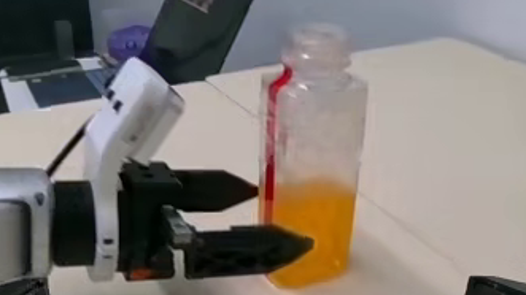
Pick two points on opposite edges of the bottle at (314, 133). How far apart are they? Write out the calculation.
Real span ≈ 15.9 cm
Endpoints: (314, 26), (314, 283)
Span in the image = 283 - 26 = 257 px
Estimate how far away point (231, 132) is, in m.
0.634
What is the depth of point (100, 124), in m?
0.321
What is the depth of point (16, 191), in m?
0.310
